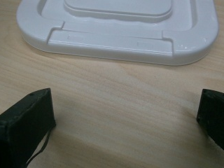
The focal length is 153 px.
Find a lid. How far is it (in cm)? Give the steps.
Pixel: (121, 31)
Opposite edges: (22, 32), (218, 32)
Apparent size = 218 - 22 = 196 px
True size ≈ 15.0 cm
Depth = focal length * true size / apparent size = 153 * 15.0 / 196 = 11.7 cm
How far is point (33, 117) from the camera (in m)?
0.064
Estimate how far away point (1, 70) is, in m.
0.115
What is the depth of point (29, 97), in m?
0.070
